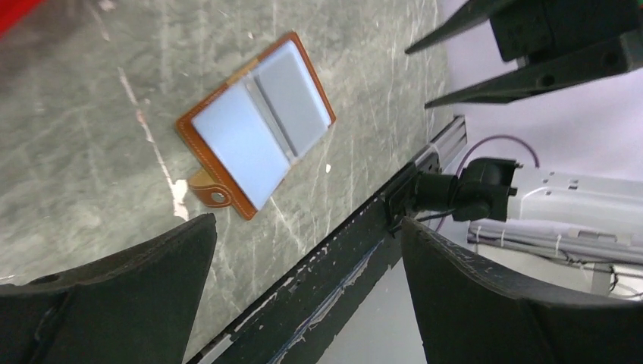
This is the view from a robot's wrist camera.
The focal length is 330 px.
Along the direction of approach, how far does the brown card holder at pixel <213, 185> lie ahead of the tips, in mm? No need to be exact. 82 millimeters
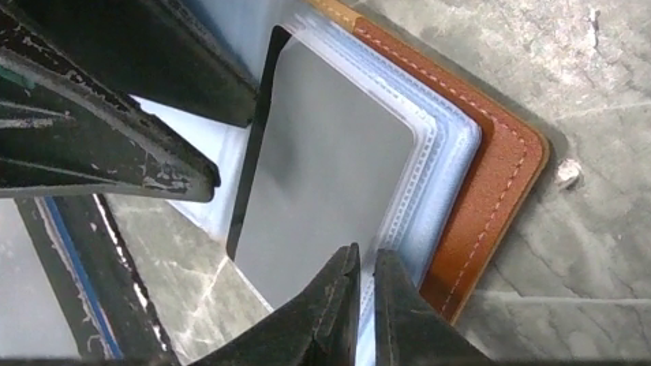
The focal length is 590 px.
Along the direction of approach, how far does the grey card lie ahead of the tips, in mm? No need to be exact. 24 millimeters
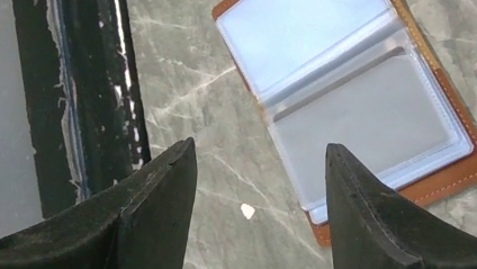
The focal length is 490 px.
Along the direction of approach, how far does the card holder at pixel <332, 54> lie ahead of the tips, in mm? No need to be exact. 106 millimeters
